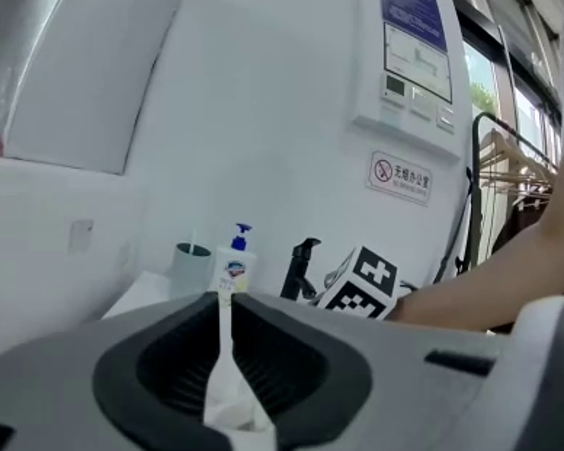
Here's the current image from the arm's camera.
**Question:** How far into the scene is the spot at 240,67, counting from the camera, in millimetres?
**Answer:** Around 517 millimetres

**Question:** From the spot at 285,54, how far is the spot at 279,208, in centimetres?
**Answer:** Around 46.1 centimetres

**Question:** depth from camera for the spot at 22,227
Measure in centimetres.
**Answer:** Around 14.4 centimetres

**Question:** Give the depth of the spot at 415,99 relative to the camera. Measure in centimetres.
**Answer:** Around 60.6 centimetres

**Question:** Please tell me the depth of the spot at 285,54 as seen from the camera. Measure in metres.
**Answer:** Around 0.541 metres

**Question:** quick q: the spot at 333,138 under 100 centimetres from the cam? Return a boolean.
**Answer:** True

